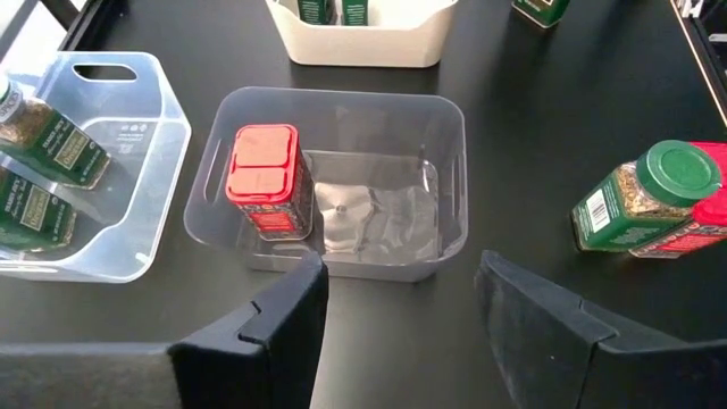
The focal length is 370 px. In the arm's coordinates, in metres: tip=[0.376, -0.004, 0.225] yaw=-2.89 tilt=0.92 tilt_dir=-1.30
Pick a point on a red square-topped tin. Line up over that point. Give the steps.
Red square-topped tin: pixel (267, 181)
Where the gripper would land: (390, 376)
Offset right in the picture ≈ -0.084 m
Offset up in the picture ≈ 0.114 m
Picture right, in the arm's axes = (cos(yaw), sin(yaw)) = (cos(-2.89), sin(-2.89)) = (-0.969, -0.249)
Picture up, in the arm's axes = (-sin(yaw), cos(yaw)) = (0.249, -0.969)
Move = offset right * picture right + offset up * picture up = -0.084 * (-0.969, -0.249) + 0.114 * (0.249, -0.969) = (0.110, -0.090) m
New position = tip + move = (0.376, -0.004) + (0.110, -0.090) = (0.486, -0.094) m
Distance to move = sqrt(0.110^2 + (-0.090)^2) = 0.142 m
Already lined up (within 0.02 m)? 0.142 >= 0.02, so no
